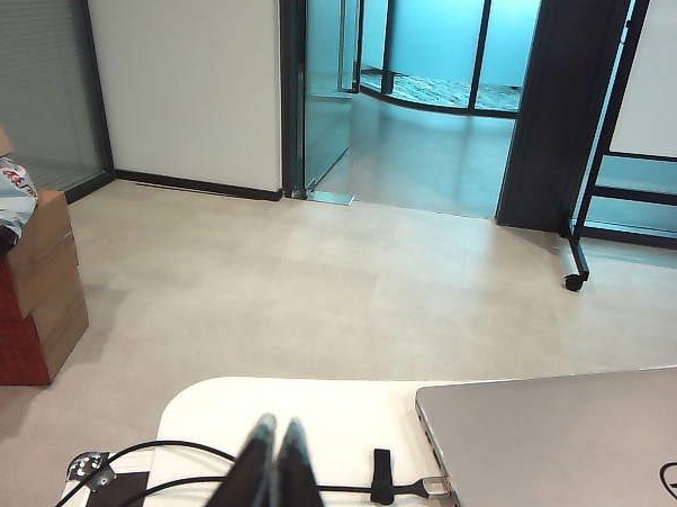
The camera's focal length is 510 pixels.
How much lateral travel brings the tool tip in line with the laptop at pixel column 570, row 440? Right 18.8 cm
If the hand keeps moving straight where it points, how far until the fingertips are level with the laptop at pixel column 570, row 440? 19.7 cm
